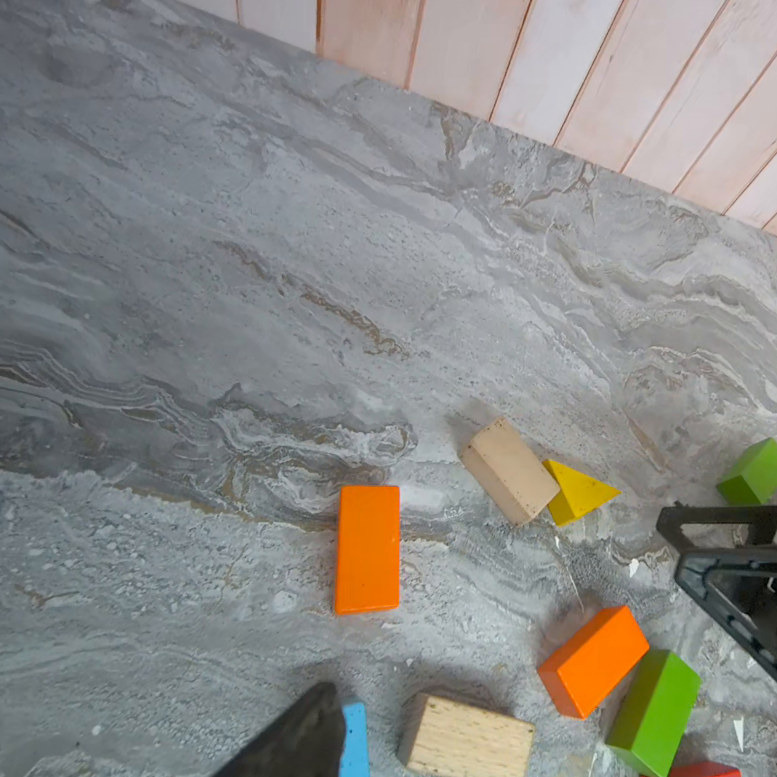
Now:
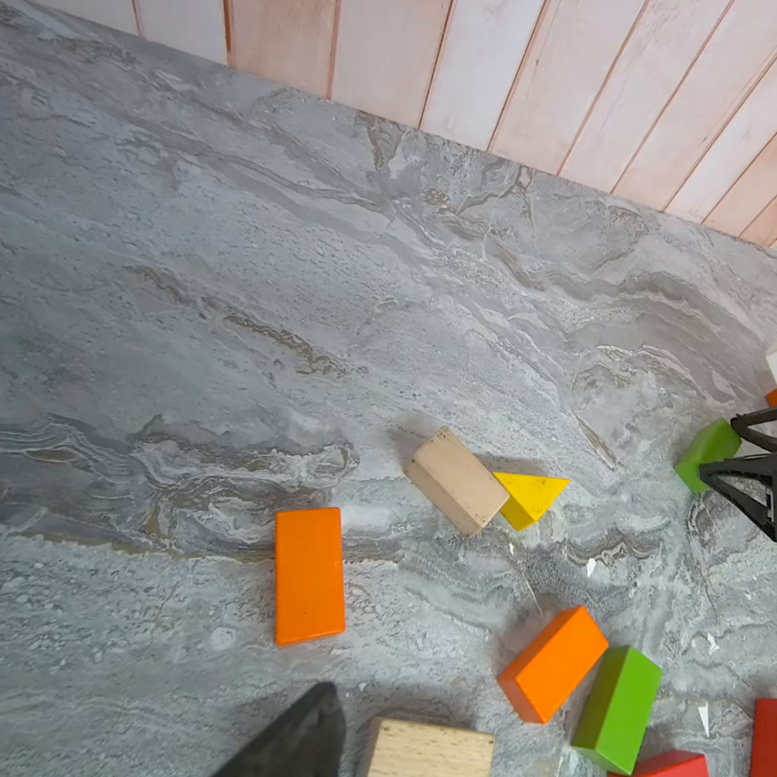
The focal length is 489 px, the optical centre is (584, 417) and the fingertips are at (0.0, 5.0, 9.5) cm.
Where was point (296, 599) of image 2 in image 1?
[355, 571]
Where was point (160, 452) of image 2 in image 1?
[237, 419]
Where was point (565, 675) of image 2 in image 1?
[604, 673]
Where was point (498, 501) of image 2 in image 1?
[548, 494]
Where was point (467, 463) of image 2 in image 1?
[521, 453]
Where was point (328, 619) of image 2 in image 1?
[384, 594]
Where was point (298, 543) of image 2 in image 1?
[359, 517]
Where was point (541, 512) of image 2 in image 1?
[587, 508]
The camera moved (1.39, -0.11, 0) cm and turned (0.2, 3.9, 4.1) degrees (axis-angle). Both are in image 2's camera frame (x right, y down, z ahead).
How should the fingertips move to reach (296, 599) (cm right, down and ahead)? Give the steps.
In image 1: (355, 571)
Lens distortion: small
Without the rotation = (355, 571) rotated by (-0.2, -3.9, -4.1) degrees = (325, 596)
Parallax in x = 325 - 296 = 29 px
Pixels from centre = 325 - 584 = -259 px
Depth = (focal length · move right - pixels from centre · move ahead) / parallax = (489 · 1.39 - (-259) · 0) / 29 = (679.71 - 0) / 29 = 679.71 / 29 = 23.4 cm
Right of the camera ≈ -13.8 cm
Down from the camera ≈ 8.1 cm
From the fingertips = (right, down, depth) - fingertips = (-13.8, 8.1, 23.4) - (0.0, 5.0, 9.5) = (-13.8, 3.1, 13.9) cm
Would the fingertips close on that exact spot? no
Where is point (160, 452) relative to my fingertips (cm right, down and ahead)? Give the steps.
In image 1: (237, 419)
Lens distortion: small, but non-square pixels can throw off triangulation
Depth ≈ 25.0 cm
Right of the camera ≈ -21.7 cm
Down from the camera ≈ 1.6 cm
From the fingertips = (right, down, depth) - fingertips = (-21.7, 1.6, 25.0) - (0.0, 5.0, 9.5) = (-21.7, -3.4, 15.5) cm
Would the fingertips close on that exact spot? no
